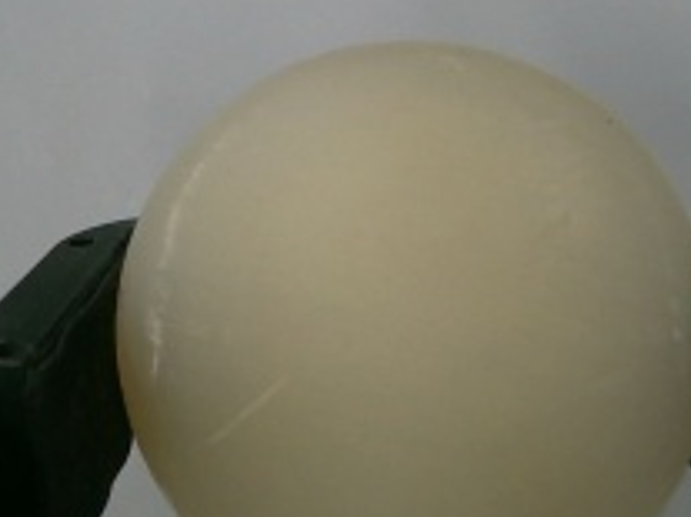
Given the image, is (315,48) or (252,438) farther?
(315,48)

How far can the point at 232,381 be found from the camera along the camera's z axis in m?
0.074

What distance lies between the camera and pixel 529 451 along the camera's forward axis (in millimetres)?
73

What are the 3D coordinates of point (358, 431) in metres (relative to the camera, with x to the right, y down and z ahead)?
(0.001, 0.017, 0.073)

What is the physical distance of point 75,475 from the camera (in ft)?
0.237

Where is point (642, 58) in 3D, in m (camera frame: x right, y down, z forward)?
(0.058, -0.039, 0.141)

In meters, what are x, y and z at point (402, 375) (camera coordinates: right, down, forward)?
(0.005, 0.011, 0.072)

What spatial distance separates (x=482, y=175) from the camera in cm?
7.3

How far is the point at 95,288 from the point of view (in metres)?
0.078

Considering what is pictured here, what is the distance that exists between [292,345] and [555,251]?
0.028 meters

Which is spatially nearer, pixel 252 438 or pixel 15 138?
pixel 252 438

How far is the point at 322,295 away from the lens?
0.236 feet

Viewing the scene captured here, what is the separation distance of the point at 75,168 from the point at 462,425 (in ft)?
0.332

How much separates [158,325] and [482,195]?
3.6 cm

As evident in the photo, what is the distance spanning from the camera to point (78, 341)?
7.2cm

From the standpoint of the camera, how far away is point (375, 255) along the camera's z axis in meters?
0.072

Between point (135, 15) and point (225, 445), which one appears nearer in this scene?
point (225, 445)

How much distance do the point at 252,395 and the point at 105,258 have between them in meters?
0.025

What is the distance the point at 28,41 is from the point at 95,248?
0.269 ft

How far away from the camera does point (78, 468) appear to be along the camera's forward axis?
7.3 centimetres

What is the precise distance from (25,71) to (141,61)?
2.4cm
